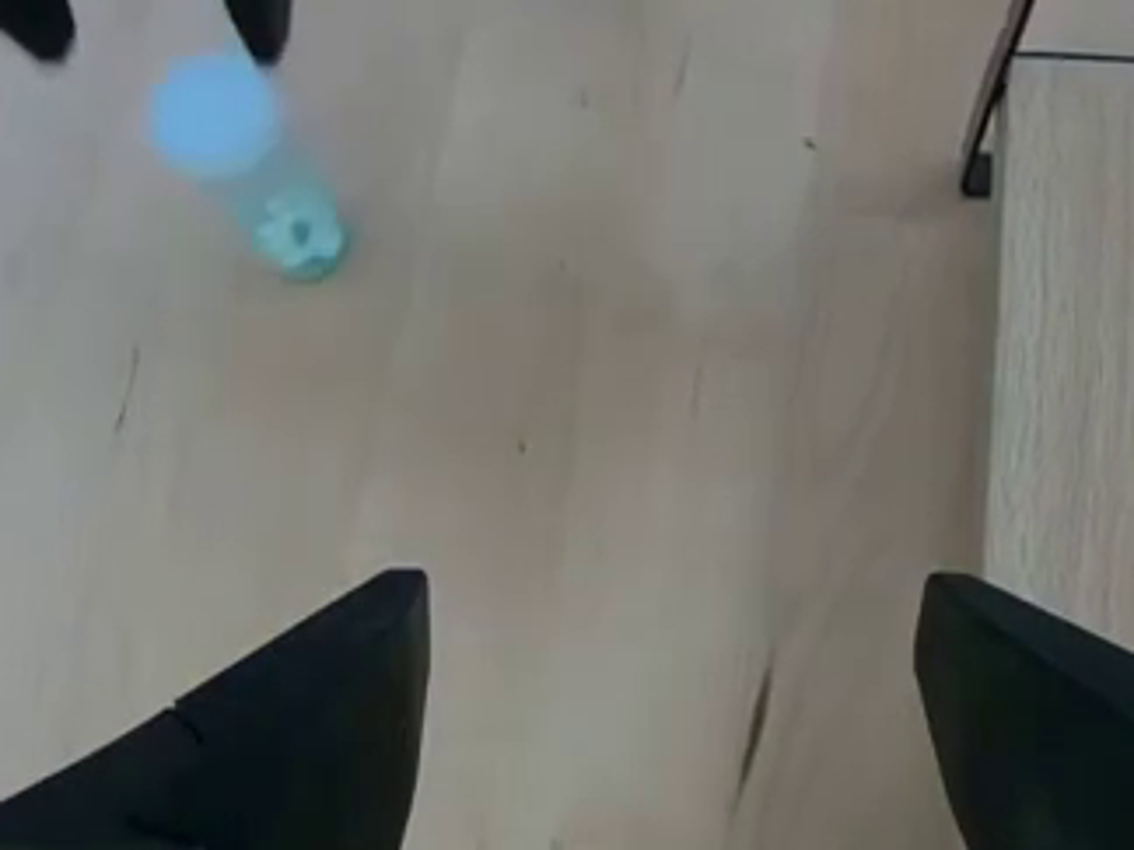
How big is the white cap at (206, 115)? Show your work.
Actual span ≈ 2.8 cm
Opposite edges: (152, 115), (281, 115)
Apparent span = 281 − 152 = 129 px
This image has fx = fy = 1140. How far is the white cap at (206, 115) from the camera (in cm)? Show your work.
Distance from the camera = focal length × actual span ÷ apparent span = 1140 × 2.8 ÷ 129 = 24.7 cm
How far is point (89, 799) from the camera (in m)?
0.07
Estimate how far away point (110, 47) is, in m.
0.32
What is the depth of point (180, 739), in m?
0.07
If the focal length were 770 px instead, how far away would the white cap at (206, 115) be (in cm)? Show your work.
Distance from the camera = focal length × actual span ÷ apparent span = 770 × 2.8 ÷ 129 = 16.7 cm
